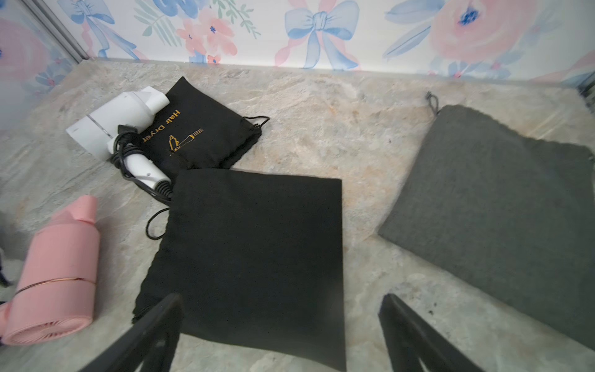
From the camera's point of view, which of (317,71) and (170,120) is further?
(317,71)

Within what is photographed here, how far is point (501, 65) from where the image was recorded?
1.280ft

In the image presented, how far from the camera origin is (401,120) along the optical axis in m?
0.400

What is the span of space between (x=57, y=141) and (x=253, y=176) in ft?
1.476

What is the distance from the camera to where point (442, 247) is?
0.268 meters

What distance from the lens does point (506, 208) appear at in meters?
0.279

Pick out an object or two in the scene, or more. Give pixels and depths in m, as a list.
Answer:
- grey pouch (502, 225): 0.271 m
- printed black pouch (209, 135): 0.405 m
- pink dryer (61, 273): 0.255 m
- plain black pouch (253, 245): 0.290 m
- white dryer (112, 122): 0.375 m
- tabletop (354, 135): 0.394 m

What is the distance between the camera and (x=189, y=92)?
46.7cm

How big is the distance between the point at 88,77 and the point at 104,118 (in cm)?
32.5

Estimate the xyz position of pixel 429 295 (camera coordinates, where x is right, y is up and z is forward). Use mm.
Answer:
(181, -127, 260)

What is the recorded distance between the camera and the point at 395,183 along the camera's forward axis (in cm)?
34.0

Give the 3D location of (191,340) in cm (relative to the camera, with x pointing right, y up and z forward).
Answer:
(-11.4, -17.8, 25.8)

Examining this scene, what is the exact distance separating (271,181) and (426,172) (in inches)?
9.67

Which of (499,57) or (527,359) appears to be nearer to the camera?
(527,359)

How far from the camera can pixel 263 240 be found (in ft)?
0.961

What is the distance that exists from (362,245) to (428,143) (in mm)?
208

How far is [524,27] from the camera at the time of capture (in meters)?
0.341
